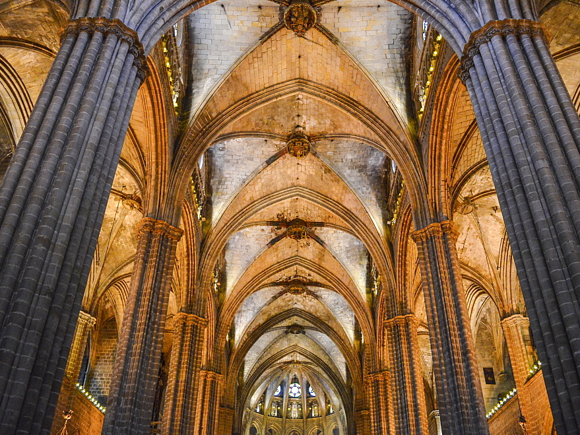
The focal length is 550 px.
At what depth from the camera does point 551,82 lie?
898 centimetres

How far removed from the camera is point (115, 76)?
31.9 ft

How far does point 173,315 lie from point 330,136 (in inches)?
533

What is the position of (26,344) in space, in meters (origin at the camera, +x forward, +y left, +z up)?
(6.90, 3.28, -1.57)

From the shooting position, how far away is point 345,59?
17790 millimetres

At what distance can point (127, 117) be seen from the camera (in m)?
10.0

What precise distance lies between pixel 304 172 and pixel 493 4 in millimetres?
13315

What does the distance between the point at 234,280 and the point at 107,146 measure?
19022mm

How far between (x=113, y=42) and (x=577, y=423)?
9.33 meters

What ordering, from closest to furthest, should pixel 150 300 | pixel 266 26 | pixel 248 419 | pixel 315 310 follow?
pixel 150 300, pixel 266 26, pixel 315 310, pixel 248 419

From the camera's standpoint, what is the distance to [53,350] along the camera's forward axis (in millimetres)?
7223

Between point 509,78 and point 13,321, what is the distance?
8.35 metres

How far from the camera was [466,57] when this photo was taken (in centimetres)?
1035

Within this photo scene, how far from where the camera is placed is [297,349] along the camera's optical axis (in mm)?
38996

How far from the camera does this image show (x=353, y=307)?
2762 cm

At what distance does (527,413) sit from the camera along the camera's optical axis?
18408 mm

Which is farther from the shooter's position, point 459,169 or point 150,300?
point 459,169

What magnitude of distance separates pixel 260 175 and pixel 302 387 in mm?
26403

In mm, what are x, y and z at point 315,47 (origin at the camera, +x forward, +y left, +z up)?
(17866, -812, 5493)

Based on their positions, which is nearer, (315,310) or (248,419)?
(315,310)

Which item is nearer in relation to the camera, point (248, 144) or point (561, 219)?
point (561, 219)

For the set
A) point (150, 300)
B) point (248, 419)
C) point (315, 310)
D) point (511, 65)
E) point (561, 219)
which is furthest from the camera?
point (248, 419)

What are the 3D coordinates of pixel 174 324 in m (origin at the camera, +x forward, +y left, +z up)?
(20.56, 4.29, -3.97)
